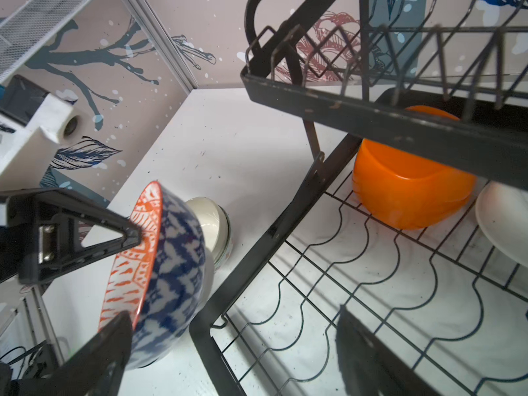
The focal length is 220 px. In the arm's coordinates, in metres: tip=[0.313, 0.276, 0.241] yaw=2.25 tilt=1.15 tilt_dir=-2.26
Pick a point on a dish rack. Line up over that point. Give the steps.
Dish rack: at (454, 307)
Where the gripper would land: (315, 352)
Error right in the picture ≈ 0.143 m
Error up in the picture ≈ 0.030 m
Picture right, in the arm's axes = (cos(yaw), sin(yaw)) = (cos(2.25), sin(2.25)) = (-0.628, 0.778)
Picture up, in the arm's axes = (-sin(yaw), cos(yaw)) = (-0.778, -0.628)
Move = error right * picture right + error up * picture up = 0.143 * (-0.628, 0.778) + 0.030 * (-0.778, -0.628) = (-0.113, 0.092) m
Goal = tip + move = (0.313, 0.276) + (-0.113, 0.092) = (0.200, 0.368) m
Distance to move = sqrt((-0.113)^2 + 0.092^2) = 0.146 m
Lined up to begin with (within 0.02 m)? 0.146 >= 0.02, so no
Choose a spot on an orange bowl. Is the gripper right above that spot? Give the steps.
Orange bowl: at (412, 191)
Where the gripper would land: (315, 352)
Error right in the picture ≈ 0.130 m
Error up in the picture ≈ 0.112 m
Picture right, in the arm's axes = (cos(yaw), sin(yaw)) = (cos(2.25), sin(2.25)) = (-0.628, 0.778)
Picture up, in the arm's axes = (-sin(yaw), cos(yaw)) = (-0.778, -0.628)
Move = error right * picture right + error up * picture up = 0.130 * (-0.628, 0.778) + 0.112 * (-0.778, -0.628) = (-0.169, 0.031) m
Goal = tip + move = (0.313, 0.276) + (-0.169, 0.031) = (0.144, 0.307) m
Distance to move = sqrt((-0.169)^2 + 0.031^2) = 0.172 m
Lined up (within 0.02 m)? 0.172 >= 0.02, so no
